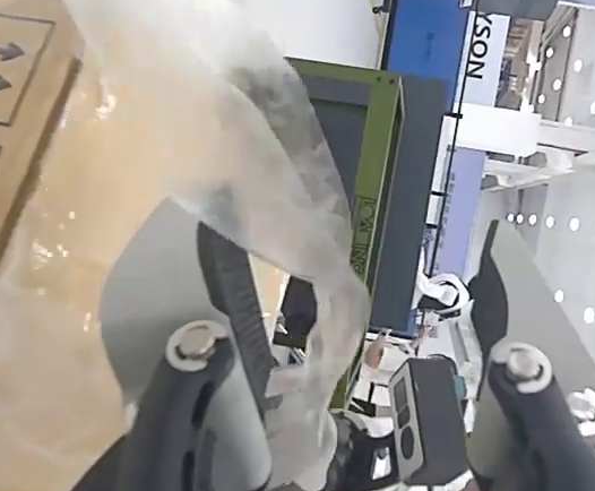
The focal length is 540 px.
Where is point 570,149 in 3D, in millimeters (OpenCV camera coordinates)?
(3590, -1263, 6685)

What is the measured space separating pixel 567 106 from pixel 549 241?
1918 millimetres

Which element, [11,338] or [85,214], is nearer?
[11,338]

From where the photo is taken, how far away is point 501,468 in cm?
8.2

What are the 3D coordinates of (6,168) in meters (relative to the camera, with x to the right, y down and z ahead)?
(-0.074, -0.020, 0.145)

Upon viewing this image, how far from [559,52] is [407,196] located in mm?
6527

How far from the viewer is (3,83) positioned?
154 millimetres

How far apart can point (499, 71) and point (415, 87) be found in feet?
17.473

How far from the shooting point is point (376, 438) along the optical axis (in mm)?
371

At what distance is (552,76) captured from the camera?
265.30 inches

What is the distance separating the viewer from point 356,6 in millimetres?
4445

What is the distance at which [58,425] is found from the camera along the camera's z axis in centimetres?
16.7

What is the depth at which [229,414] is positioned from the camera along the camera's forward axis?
3.63 inches

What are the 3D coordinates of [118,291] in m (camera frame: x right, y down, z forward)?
(-0.033, 0.008, 0.104)

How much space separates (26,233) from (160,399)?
0.254ft

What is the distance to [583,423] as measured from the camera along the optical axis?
0.079 meters

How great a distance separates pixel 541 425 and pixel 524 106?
7.409 m

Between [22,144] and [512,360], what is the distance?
13.1 cm

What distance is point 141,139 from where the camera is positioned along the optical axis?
7.38 inches
